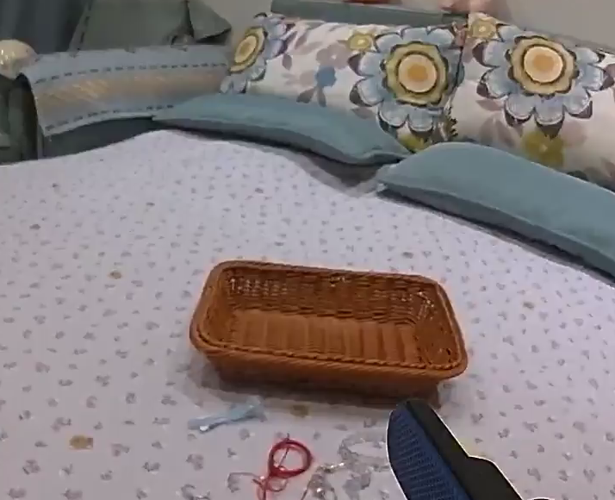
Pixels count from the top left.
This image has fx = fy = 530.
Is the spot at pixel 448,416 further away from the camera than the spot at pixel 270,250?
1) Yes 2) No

2) No

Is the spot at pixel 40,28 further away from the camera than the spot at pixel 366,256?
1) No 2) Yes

2) Yes

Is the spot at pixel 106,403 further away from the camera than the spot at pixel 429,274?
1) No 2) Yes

1) No

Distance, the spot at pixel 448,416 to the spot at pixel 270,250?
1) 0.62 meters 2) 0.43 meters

2) 0.43 meters

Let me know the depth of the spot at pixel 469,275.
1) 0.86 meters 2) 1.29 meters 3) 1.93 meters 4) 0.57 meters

1) 0.86 meters

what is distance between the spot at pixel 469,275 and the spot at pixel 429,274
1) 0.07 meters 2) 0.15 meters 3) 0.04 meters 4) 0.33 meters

1) 0.07 meters

